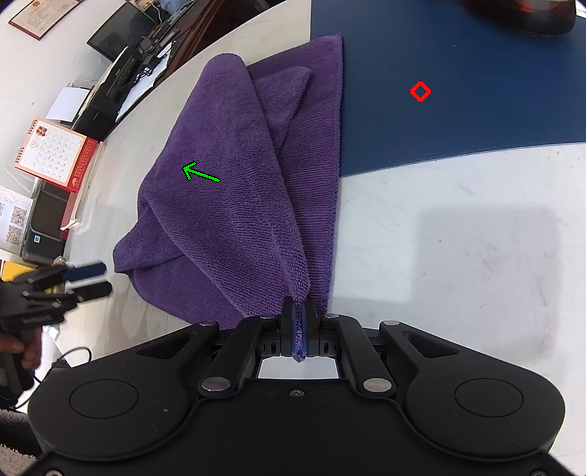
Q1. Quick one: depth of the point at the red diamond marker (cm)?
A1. About 15.9 cm.

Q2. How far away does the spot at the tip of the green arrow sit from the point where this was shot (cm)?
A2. About 26.7 cm.

